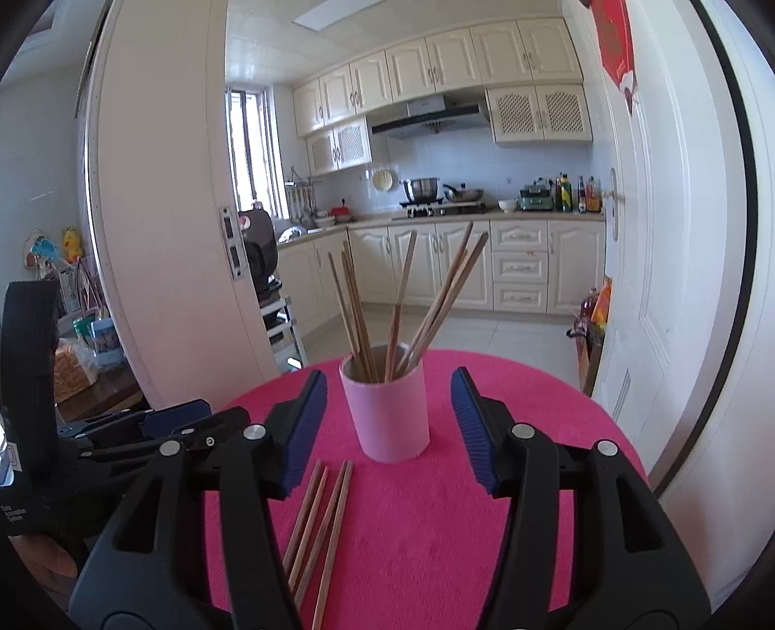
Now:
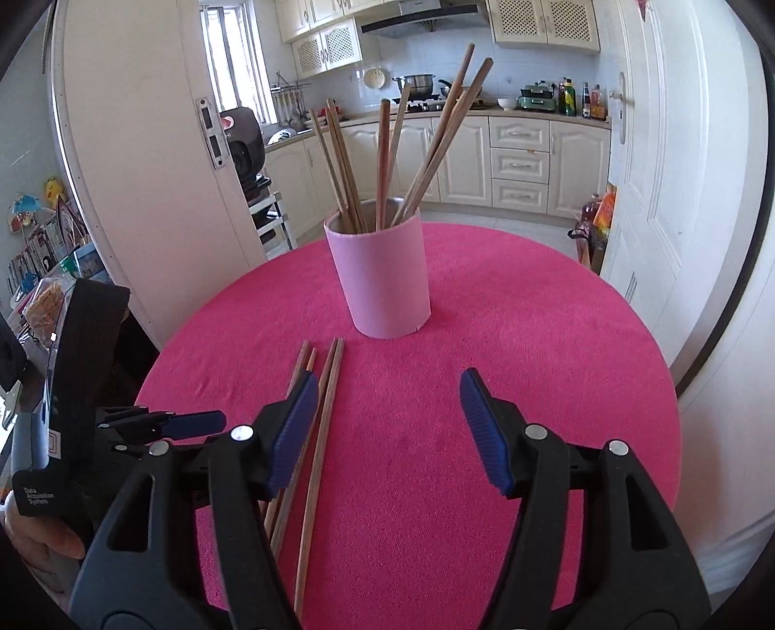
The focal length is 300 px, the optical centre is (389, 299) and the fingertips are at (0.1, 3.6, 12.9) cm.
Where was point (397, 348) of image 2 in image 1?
[399, 471]
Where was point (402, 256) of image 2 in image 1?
[405, 399]
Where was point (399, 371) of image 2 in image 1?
[400, 491]
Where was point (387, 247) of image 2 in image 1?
[393, 394]
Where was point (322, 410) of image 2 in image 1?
[333, 522]
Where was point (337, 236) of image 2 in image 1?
[351, 383]
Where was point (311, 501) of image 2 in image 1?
[322, 593]
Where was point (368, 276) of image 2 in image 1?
[376, 416]
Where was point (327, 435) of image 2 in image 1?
[337, 541]
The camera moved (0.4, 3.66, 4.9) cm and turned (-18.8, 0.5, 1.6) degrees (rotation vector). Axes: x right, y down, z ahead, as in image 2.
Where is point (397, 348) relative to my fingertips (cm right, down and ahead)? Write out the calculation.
Same point in image 1: (399, 471)
Lens distortion: too large to triangulate
Depth ≈ 26.8 cm
Right of the camera = (x - centre x) × depth / focal length = (397 - 389) × 26.8 / 300 = 0.7 cm
Down from the camera = (y - centre y) × depth / focal length = (348 - 299) × 26.8 / 300 = 4.4 cm
From the fingertips = (right, down, depth) - fingertips = (0.7, 4.4, 26.8) - (0.1, 3.6, 12.9) = (0.6, 0.8, 13.9) cm
Between the fingers? no
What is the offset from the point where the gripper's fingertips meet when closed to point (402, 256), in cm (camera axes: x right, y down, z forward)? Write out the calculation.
Same point in image 1: (405, 399)
Lens distortion: too large to triangulate
Depth ≈ 23.5 cm
Right of the camera = (x - centre x) × depth / focal length = (402 - 389) × 23.5 / 300 = 1.0 cm
Down from the camera = (y - centre y) × depth / focal length = (256 - 299) × 23.5 / 300 = -3.4 cm
From the fingertips = (right, down, depth) - fingertips = (1.0, -3.4, 23.5) - (0.1, 3.6, 12.9) = (0.9, -7.0, 10.6) cm
Between the fingers? no
